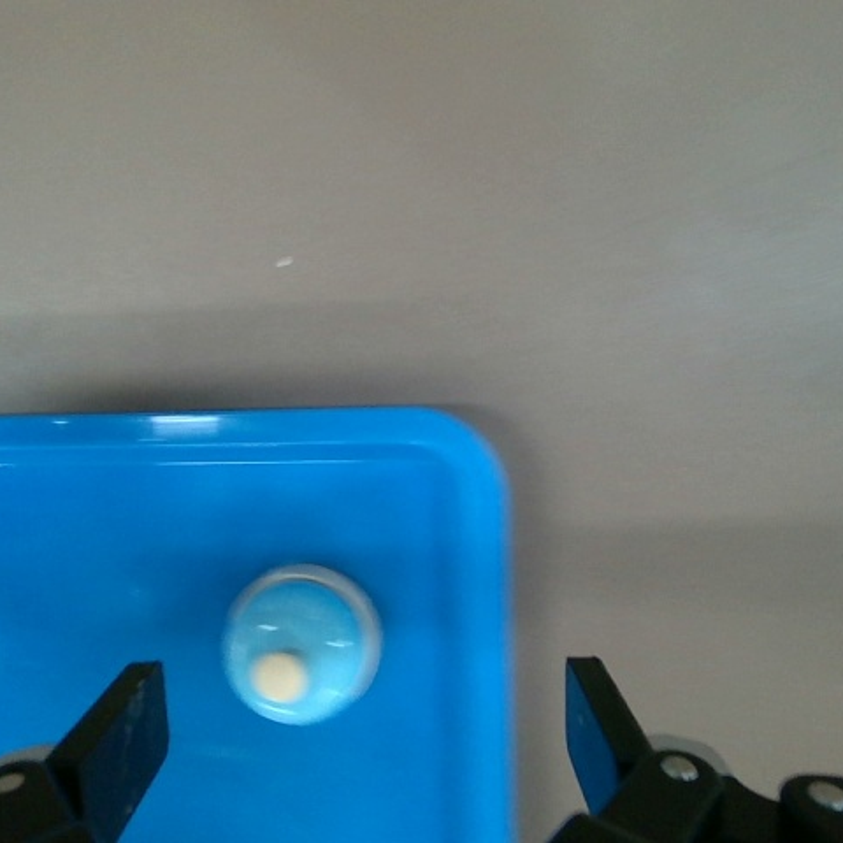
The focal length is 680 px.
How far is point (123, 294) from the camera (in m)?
0.300
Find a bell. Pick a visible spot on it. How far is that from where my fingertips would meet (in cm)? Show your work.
Where the fingertips would meet: at (365, 671), depth ~ 16.4 cm
Bell: at (302, 645), depth ~ 26.7 cm
Ahead = object depth - fingertip depth = 26.7 - 16.4 = 10.3 cm
Right of the fingertips ~ -3.1 cm
Down from the fingertips ~ 2.7 cm
Total distance = sqrt(ahead**2 + right**2 + down**2) = sqrt(10.3**2 + (-3.1)**2 + 2.7**2) = 11.1 cm
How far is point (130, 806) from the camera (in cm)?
13.0
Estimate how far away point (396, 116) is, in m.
0.278
